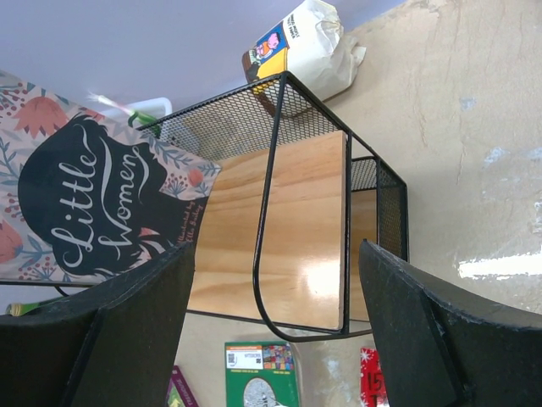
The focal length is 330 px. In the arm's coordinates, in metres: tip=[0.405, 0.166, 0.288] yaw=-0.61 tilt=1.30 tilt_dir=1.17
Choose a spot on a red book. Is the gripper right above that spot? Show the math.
Red book: at (373, 389)
Going straight down, the gripper lands at: (430, 295)
Offset right in the picture ≈ -0.065 m
Offset up in the picture ≈ -0.093 m
Picture right, in the arm's axes = (cos(yaw), sin(yaw)) = (cos(-0.61), sin(-0.61)) = (0.820, -0.573)
Picture up, in the arm's axes = (-sin(yaw), cos(yaw)) = (0.573, 0.820)
Move = offset right · picture right + offset up · picture up = -0.065 · (0.820, -0.573) + (-0.093) · (0.573, 0.820) = (-0.107, -0.039) m
New position = tip + move = (0.405, 0.166) + (-0.107, -0.039) = (0.298, 0.127) m
Distance to move = √((-0.107)² + (-0.039)²) = 0.114 m
Lined up (within 0.02 m)? 0.114 ≥ 0.02, so no
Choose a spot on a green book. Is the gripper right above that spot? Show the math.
Green book: at (260, 368)
Going straight down, the gripper lands at: (430, 295)
Offset right in the picture ≈ -0.212 m
Offset up in the picture ≈ -0.081 m
Picture right, in the arm's axes = (cos(yaw), sin(yaw)) = (cos(-0.61), sin(-0.61)) = (0.820, -0.573)
Picture up, in the arm's axes = (-sin(yaw), cos(yaw)) = (0.573, 0.820)
Move = offset right · picture right + offset up · picture up = -0.212 · (0.820, -0.573) + (-0.081) · (0.573, 0.820) = (-0.220, 0.055) m
New position = tip + move = (0.405, 0.166) + (-0.220, 0.055) = (0.185, 0.221) m
Distance to move = √((-0.220)² + 0.055²) = 0.227 m
Lined up (within 0.02 m)? 0.227 ≥ 0.02, so no
